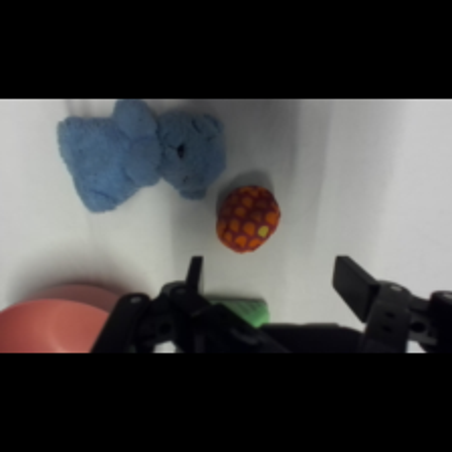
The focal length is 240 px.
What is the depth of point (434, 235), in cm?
29.1
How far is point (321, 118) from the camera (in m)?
0.242
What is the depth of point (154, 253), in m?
0.274
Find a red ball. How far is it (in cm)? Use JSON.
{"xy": [249, 218], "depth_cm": 21.7}
